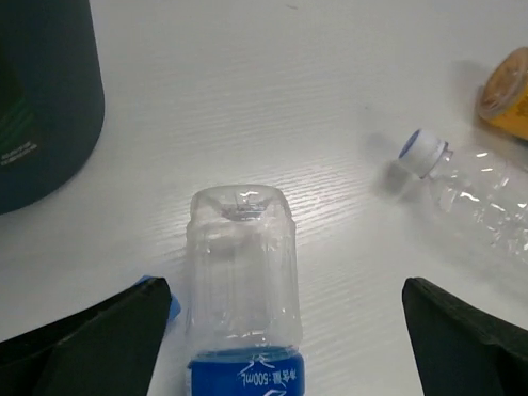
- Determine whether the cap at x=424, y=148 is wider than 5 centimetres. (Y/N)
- N
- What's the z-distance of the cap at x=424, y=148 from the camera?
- 29.7 centimetres
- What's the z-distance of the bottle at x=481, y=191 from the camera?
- 32.8 centimetres
